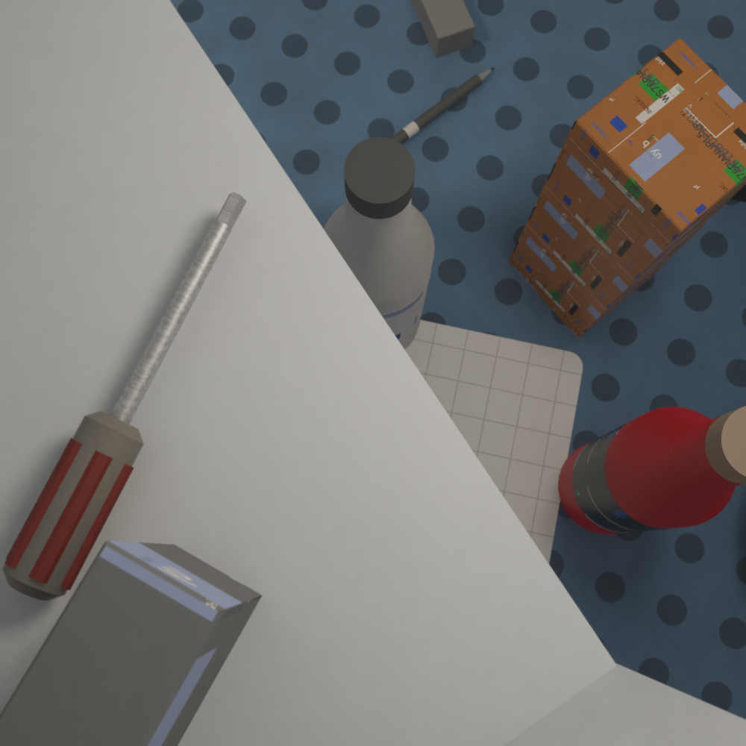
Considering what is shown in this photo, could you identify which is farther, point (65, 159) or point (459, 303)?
point (459, 303)

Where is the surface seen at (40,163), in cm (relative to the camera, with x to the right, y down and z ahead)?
(-10.3, -6.5, 27.0)

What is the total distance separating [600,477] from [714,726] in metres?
0.305

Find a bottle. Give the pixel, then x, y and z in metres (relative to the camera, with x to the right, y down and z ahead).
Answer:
(656,472), at (0.132, 0.046, 0.405)

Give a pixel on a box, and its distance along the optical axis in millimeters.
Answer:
(633, 186), 401 millimeters

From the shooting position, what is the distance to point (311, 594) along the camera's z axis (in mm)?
244

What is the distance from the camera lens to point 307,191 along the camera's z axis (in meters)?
0.610

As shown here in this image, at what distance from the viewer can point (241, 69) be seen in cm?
62.9

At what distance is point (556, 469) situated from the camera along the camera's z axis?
1.870 ft

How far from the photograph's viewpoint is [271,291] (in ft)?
0.859

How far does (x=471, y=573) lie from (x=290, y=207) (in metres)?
0.122

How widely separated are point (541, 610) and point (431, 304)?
36.8cm

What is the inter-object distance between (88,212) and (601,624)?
421 millimetres

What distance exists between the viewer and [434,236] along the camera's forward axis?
0.603 metres

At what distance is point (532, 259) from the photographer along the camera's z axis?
560 mm

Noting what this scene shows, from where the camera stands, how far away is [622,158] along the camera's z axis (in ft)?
1.314

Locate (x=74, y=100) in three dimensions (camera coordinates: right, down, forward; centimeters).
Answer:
(-9.4, -8.6, 27.5)

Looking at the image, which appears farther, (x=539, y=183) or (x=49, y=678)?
(x=539, y=183)

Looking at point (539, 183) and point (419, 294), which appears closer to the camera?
point (419, 294)
